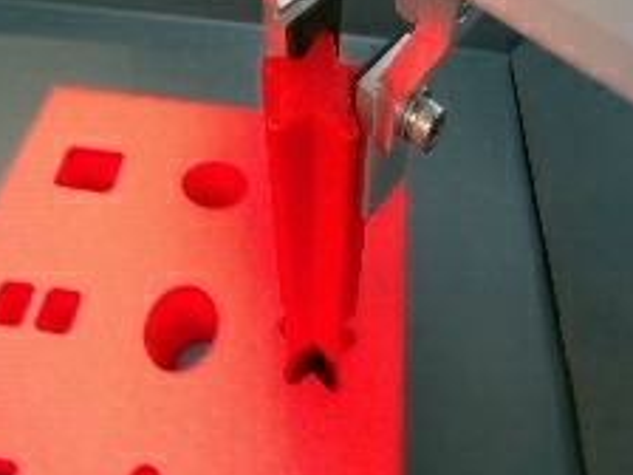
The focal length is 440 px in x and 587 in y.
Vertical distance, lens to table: 9.8 in
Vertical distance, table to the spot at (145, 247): 2.1 in
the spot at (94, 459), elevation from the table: 2.1 in
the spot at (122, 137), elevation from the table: 2.1 in
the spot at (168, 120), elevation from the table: 2.1 in
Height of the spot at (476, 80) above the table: 0.0 in
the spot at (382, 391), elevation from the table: 2.0 in
